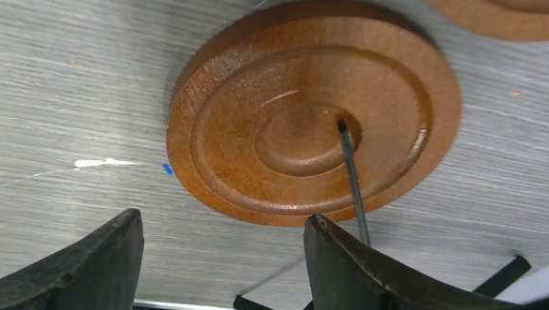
Does the spot at pixel 289,77 fall at a range of less than 28 cm from the camera? Answer: Yep.
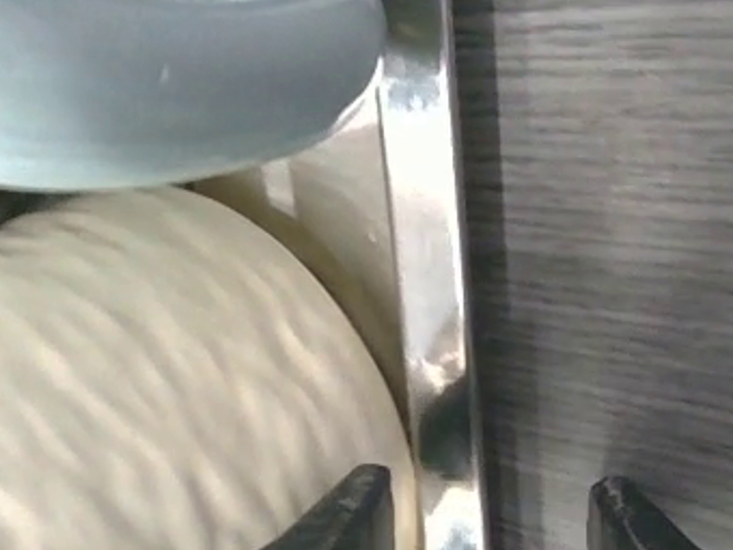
Does the spot at pixel 346,406 fall at a range of less than 20 cm from the camera? Answer: Yep.
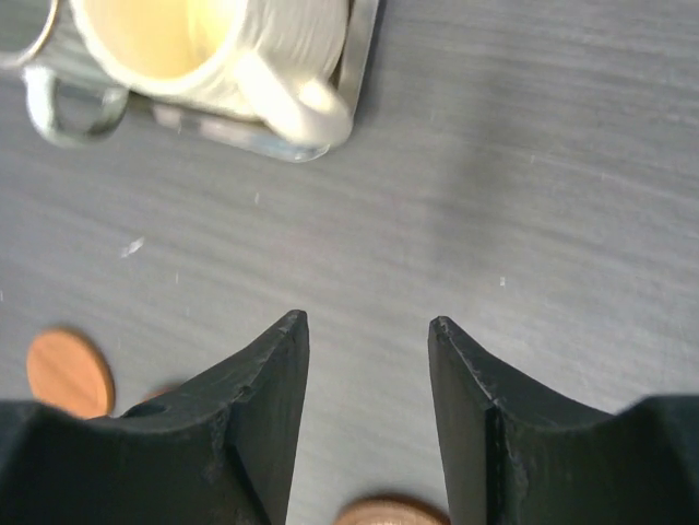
Does the spot at pixel 24,311 fall at a range of less than 60 cm from the camera? Answer: Yep.
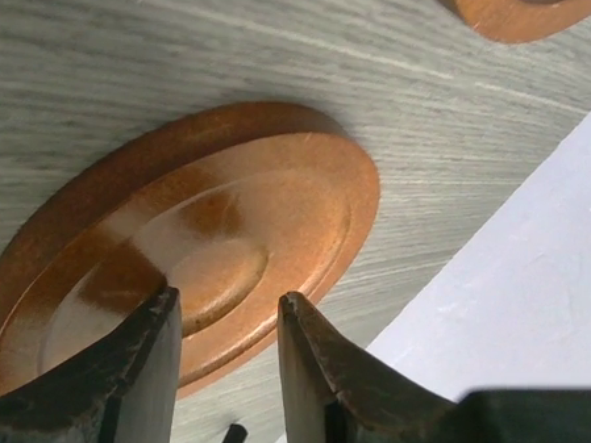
Does the spot at pixel 487,196 fall at a range of less than 45 cm from the camera? Answer: Yep.
